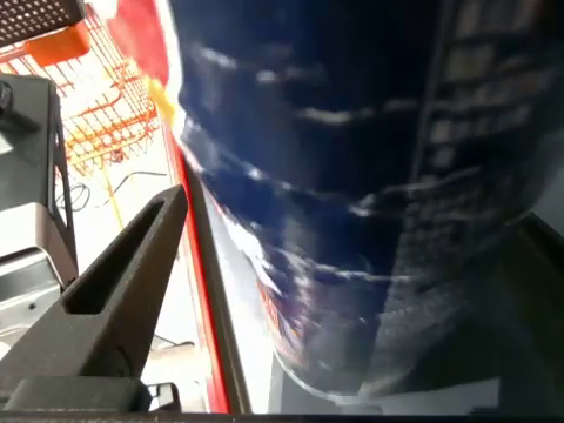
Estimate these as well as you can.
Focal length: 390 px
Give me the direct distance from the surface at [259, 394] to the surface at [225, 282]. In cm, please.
5.7 cm
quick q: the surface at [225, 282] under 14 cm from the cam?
no
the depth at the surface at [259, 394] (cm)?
17.2 cm
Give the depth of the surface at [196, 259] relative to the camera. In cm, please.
21.4 cm
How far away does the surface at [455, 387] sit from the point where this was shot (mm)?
158 mm
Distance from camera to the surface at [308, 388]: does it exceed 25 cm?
no
